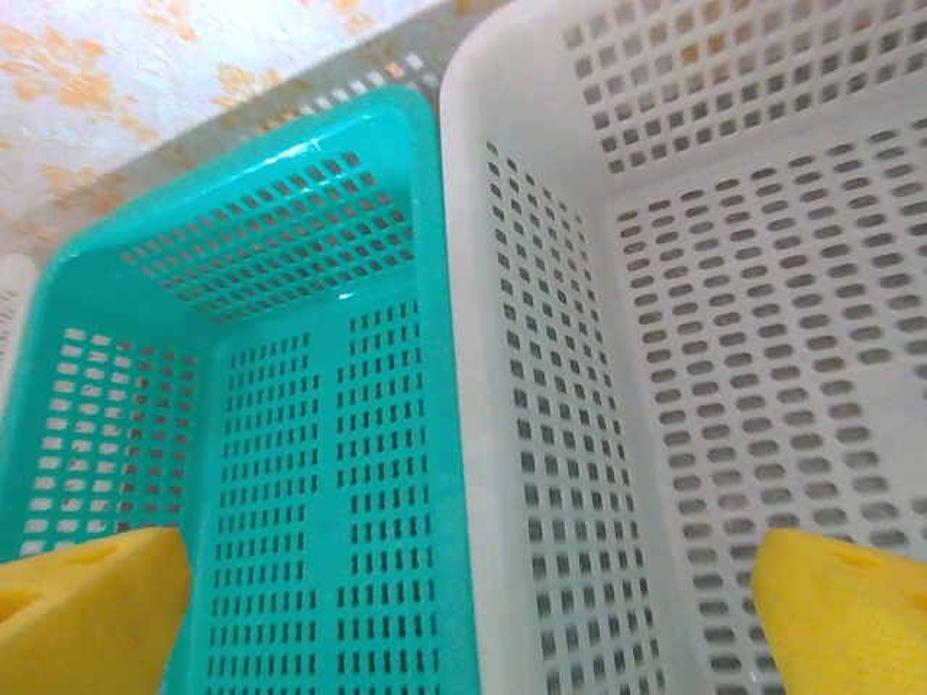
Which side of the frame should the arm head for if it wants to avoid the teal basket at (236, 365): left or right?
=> right
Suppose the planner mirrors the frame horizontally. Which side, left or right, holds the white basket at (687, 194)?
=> left
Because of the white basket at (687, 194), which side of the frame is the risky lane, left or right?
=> right
